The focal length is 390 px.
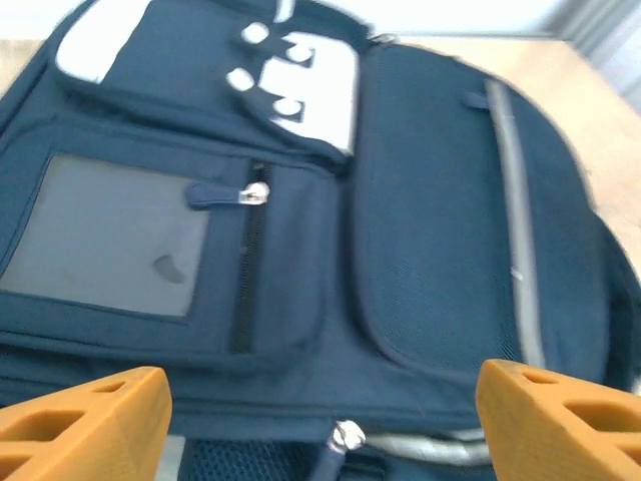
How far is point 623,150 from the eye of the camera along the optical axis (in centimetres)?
53.2

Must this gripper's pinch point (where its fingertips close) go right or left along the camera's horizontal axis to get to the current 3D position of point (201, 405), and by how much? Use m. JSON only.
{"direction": "left", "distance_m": 0.051}

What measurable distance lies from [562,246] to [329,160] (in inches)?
6.16

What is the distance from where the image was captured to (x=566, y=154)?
0.285 meters

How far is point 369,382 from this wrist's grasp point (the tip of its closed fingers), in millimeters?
107

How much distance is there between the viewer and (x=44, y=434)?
2.88 inches

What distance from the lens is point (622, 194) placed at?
477 millimetres

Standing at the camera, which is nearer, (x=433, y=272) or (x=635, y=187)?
(x=433, y=272)

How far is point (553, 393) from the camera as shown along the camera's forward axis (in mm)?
73

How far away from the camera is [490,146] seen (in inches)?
10.91

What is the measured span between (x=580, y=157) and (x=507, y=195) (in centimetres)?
32.2

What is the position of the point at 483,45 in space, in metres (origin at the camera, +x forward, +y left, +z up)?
(0.571, -0.244, 0.286)

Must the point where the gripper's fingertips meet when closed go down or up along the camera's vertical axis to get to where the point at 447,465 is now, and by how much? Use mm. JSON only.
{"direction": "down", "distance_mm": 85}

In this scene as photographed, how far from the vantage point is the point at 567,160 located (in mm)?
282

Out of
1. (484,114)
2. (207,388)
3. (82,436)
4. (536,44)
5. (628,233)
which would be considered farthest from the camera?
(536,44)

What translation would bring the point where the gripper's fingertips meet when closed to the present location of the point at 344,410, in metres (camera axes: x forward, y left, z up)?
(0.091, -0.011, -0.045)

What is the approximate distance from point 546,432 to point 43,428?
0.091 meters

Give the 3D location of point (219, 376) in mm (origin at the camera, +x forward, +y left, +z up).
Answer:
(172, 43, -60)

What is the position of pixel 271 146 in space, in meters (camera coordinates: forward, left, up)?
(0.241, 0.028, 0.057)

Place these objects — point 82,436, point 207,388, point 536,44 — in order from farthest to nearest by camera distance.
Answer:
point 536,44, point 207,388, point 82,436

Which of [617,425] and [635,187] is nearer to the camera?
[617,425]

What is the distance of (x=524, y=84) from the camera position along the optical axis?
54.6 centimetres

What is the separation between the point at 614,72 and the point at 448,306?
698 mm

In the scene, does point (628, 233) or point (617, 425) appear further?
point (628, 233)

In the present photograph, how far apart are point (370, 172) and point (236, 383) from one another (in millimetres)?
139

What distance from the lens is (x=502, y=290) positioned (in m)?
0.225

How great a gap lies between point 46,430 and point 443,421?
0.182 meters
